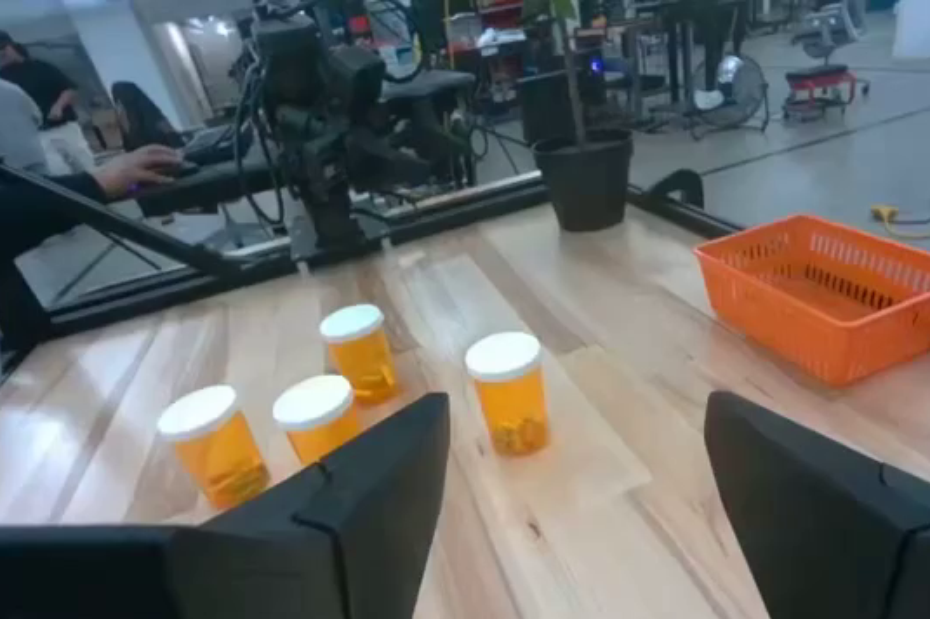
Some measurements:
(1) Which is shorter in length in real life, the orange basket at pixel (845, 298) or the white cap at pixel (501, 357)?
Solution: white cap
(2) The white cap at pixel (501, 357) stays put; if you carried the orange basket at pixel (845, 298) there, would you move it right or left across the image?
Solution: left
